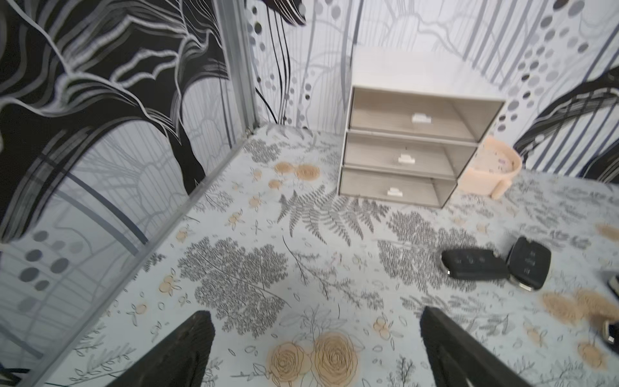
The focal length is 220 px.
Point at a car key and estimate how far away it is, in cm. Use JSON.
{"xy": [469, 263], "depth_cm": 24.2}
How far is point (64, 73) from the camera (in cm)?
19.3
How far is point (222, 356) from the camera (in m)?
0.19
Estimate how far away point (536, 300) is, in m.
0.23
